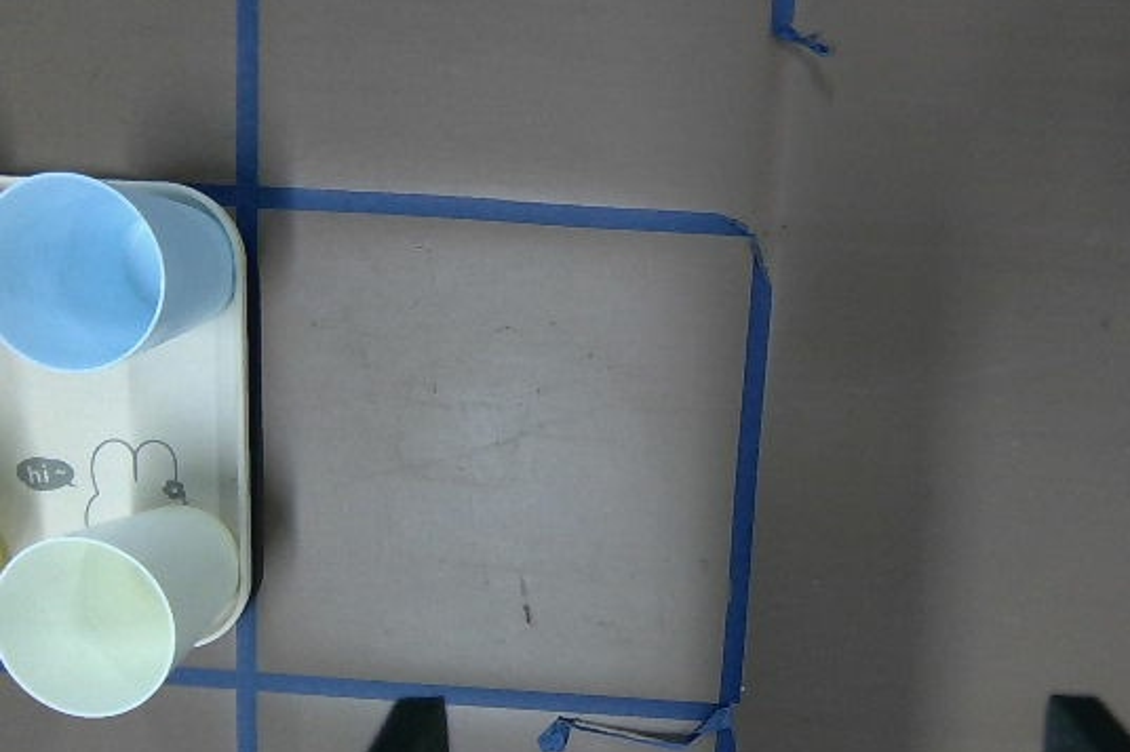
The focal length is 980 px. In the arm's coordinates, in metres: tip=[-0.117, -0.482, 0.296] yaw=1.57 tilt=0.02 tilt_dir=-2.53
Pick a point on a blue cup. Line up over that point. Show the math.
Blue cup: pixel (83, 268)
Spot straight below the gripper: (718, 422)
Gap right in the image ≈ -0.281 m
Gap up in the image ≈ 0.079 m
Image right, in the arm's axes = (cos(yaw), sin(yaw)) = (cos(1.57), sin(1.57)) = (0.001, 1.000)
Image up, in the arm's axes = (-sin(yaw), cos(yaw)) = (-1.000, 0.001)
Move = gap right · image right + gap up · image up = -0.281 · (0.001, 1.000) + 0.079 · (-1.000, 0.001) = (-0.079, -0.281) m
Target = tip + move = (-0.117, -0.482) + (-0.079, -0.281) = (-0.196, -0.763) m
Length of the move = √((-0.079)² + (-0.281)²) = 0.292 m
Lined up before moving (within 0.02 m)? 0.292 ≥ 0.02, so no
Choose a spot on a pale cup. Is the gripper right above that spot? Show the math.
Pale cup: pixel (91, 632)
Spot straight below the gripper: (718, 422)
Gap right in the image ≈ -0.288 m
Gap up in the image ≈ -0.086 m
Image right, in the arm's axes = (cos(yaw), sin(yaw)) = (cos(1.57), sin(1.57)) = (0.001, 1.000)
Image up, in the arm's axes = (-sin(yaw), cos(yaw)) = (-1.000, 0.001)
Move = gap right · image right + gap up · image up = -0.288 · (0.001, 1.000) + (-0.086) · (-1.000, 0.001) = (0.086, -0.288) m
Target = tip + move = (-0.117, -0.482) + (0.086, -0.288) = (-0.031, -0.770) m
Length of the move = √(0.086² + (-0.288)²) = 0.301 m
Lined up (within 0.02 m)? 0.301 ≥ 0.02, so no
